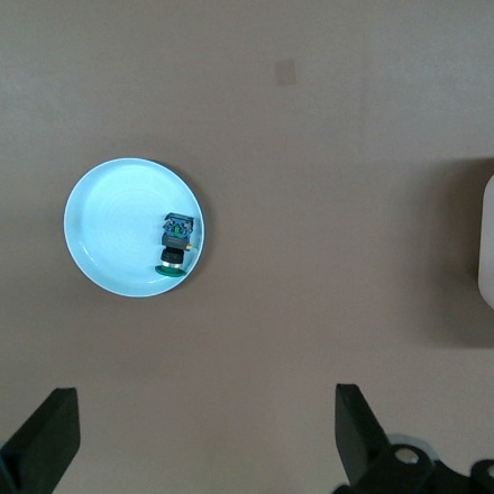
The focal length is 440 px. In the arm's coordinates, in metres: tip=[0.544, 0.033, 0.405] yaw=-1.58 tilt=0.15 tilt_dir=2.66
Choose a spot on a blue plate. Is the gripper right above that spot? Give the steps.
Blue plate: at (122, 199)
Where the gripper would land: (250, 207)
Error right in the picture ≈ -0.168 m
Error up in the picture ≈ 0.012 m
Picture right, in the arm's axes = (cos(yaw), sin(yaw)) = (cos(-1.58), sin(-1.58)) = (-0.009, -1.000)
Picture up, in the arm's axes = (-sin(yaw), cos(yaw)) = (1.000, -0.009)
Move = error right · picture right + error up · picture up = -0.168 · (-0.009, -1.000) + 0.012 · (1.000, -0.009) = (0.014, 0.168) m
New position = tip + move = (0.544, 0.033) + (0.014, 0.168) = (0.558, 0.201) m
Distance to move = √(0.014² + 0.168²) = 0.169 m
Lined up (within 0.02 m)? 0.169 ≥ 0.02, so no
